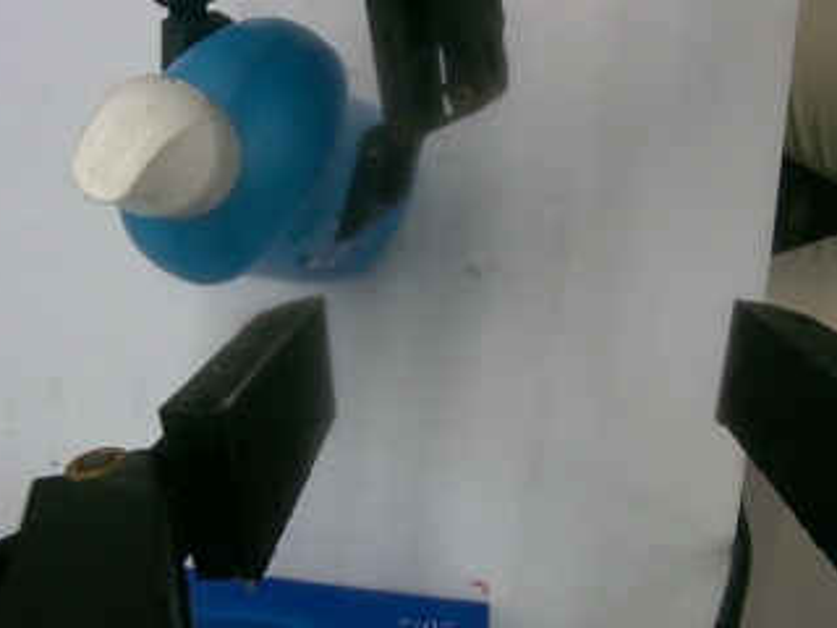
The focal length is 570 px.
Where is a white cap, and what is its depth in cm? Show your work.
Pixel: (158, 155)
Opposite edges: (141, 212), (180, 84)
Apparent span = sqrt((180 - 141)^2 + (212 - 84)^2) = 134 px
Physical span: about 3.0 cm
Depth = focal length * physical span / apparent span = 570 * 3.0 / 134 = 12.8 cm
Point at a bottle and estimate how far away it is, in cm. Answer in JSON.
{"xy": [218, 145], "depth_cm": 13.5}
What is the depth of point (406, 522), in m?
0.34
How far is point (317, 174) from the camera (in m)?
0.16
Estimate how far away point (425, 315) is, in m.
0.32
